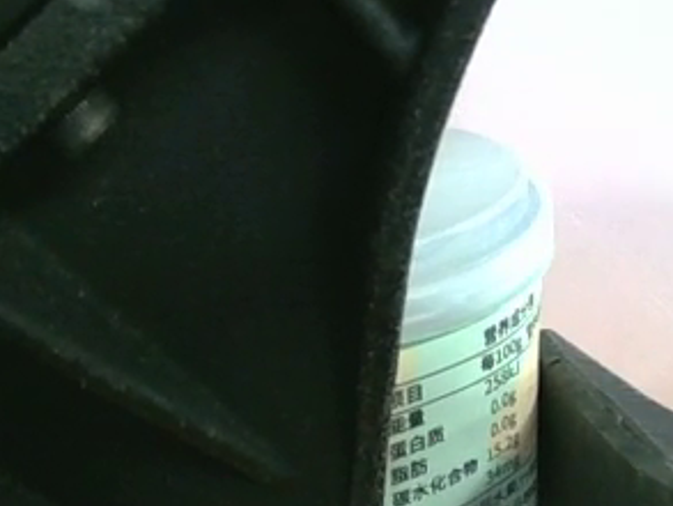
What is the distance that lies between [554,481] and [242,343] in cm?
5.0

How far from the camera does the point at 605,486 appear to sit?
95mm

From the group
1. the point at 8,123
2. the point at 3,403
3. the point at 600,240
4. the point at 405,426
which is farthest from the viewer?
the point at 600,240

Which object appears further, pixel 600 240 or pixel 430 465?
pixel 600 240

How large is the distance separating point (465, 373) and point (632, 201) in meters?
0.590

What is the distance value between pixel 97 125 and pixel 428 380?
0.163 feet

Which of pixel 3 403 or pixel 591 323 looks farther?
pixel 591 323

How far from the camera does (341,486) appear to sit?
97 millimetres

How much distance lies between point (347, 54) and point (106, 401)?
0.041 meters

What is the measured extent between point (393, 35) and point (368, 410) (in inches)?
1.56

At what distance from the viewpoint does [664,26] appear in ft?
2.006

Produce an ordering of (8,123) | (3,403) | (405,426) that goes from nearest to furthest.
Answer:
(8,123)
(3,403)
(405,426)

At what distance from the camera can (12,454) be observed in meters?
0.088

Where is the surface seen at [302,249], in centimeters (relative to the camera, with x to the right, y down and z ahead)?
(-0.3, 0.0, 8.3)

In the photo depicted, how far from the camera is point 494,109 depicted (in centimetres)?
70.3

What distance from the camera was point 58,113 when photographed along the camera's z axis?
0.227 feet

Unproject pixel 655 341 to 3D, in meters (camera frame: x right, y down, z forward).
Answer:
(0.242, 0.067, 0.678)

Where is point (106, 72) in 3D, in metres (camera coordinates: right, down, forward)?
(-0.019, -0.015, 0.073)

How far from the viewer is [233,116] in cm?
7.7

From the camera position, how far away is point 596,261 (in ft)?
2.260

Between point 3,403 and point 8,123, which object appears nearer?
point 8,123

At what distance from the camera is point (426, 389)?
10.5 cm

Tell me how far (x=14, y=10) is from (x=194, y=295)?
3.3 centimetres
